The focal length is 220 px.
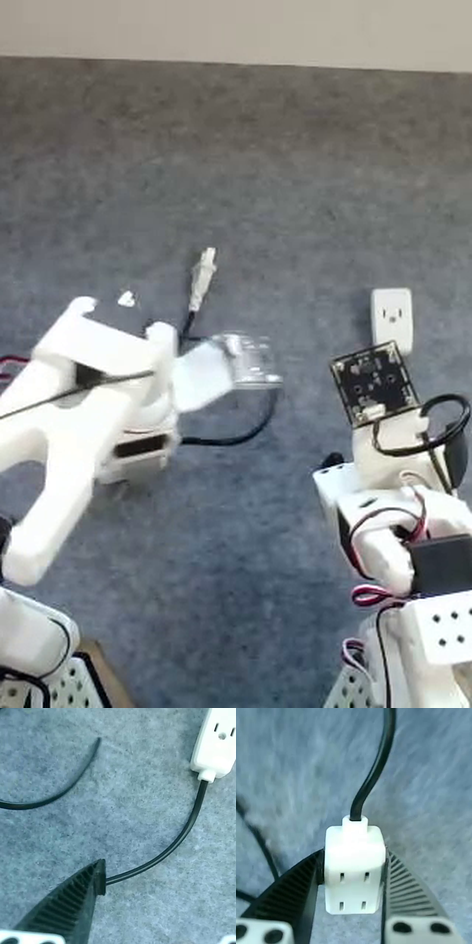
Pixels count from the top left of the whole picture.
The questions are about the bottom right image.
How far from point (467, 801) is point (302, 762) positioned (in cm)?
8.8

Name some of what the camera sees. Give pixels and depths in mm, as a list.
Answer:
- white double outlet socket (354, 850): 107 mm

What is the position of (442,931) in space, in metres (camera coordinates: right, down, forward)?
(0.030, 0.035, 0.076)

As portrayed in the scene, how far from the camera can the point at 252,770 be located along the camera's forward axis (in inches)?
4.16

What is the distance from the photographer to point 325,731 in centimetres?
9.9

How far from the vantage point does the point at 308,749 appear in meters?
0.10

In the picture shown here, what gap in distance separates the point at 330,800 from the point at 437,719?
61 millimetres

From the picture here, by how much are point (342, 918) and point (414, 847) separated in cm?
7.4

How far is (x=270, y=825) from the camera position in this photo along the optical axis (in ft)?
0.40

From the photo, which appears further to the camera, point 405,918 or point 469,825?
point 469,825

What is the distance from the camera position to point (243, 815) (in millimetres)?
117

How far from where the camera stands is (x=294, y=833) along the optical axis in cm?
12.4

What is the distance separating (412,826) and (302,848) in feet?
0.21

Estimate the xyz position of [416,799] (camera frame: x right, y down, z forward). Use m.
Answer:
(0.033, -0.014, 0.119)

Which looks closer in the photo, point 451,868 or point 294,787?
point 294,787

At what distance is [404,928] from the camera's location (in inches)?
3.07

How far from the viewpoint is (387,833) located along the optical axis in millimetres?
128

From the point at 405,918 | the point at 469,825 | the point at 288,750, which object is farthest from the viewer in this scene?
the point at 469,825
